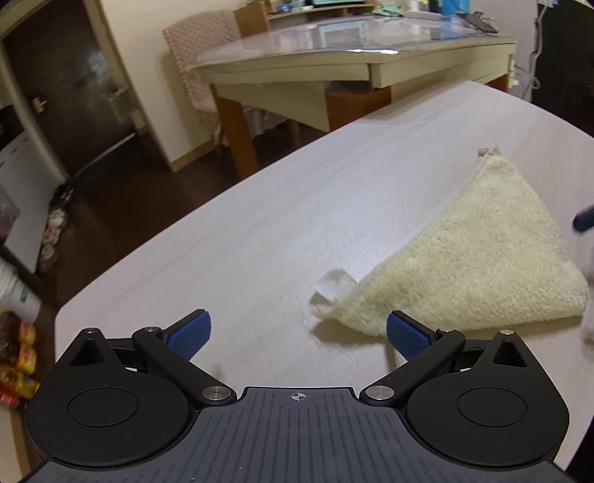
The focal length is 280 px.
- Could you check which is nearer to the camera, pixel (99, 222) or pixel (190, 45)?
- pixel (190, 45)
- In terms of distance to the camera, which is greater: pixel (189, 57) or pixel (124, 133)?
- pixel (124, 133)
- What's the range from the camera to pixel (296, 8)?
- approx. 1.25 meters
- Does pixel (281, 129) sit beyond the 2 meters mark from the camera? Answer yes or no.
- no
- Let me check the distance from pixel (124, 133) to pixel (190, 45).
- approx. 1.70 meters
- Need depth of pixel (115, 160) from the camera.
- approx. 2.21 meters
